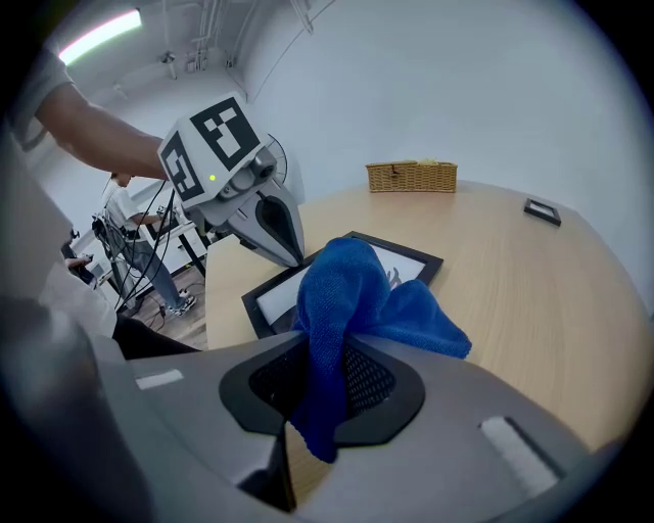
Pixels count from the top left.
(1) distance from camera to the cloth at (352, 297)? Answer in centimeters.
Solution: 10.4
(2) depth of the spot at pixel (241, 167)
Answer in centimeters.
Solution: 11.3
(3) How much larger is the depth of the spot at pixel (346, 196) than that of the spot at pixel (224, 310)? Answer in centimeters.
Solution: 36.4
